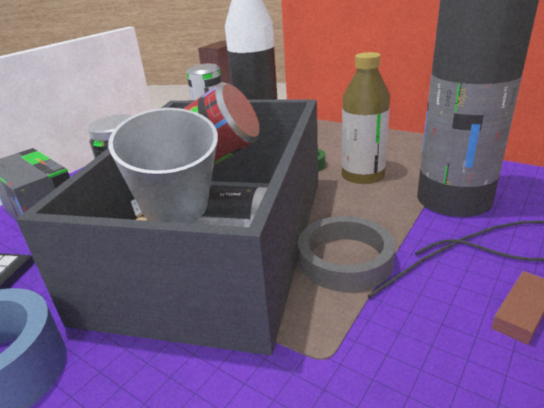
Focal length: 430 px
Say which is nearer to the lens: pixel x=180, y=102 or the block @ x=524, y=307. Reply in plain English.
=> Between the block @ x=524, y=307 and pixel x=180, y=102, the nearer to the camera turns out to be the block @ x=524, y=307.
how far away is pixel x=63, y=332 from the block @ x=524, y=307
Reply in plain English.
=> The straight-line distance between the block @ x=524, y=307 and pixel x=63, y=332 is 16.1 inches.
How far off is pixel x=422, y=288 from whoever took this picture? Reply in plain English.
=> From where the picture was taken, pixel x=422, y=288 is about 16.3 inches away.
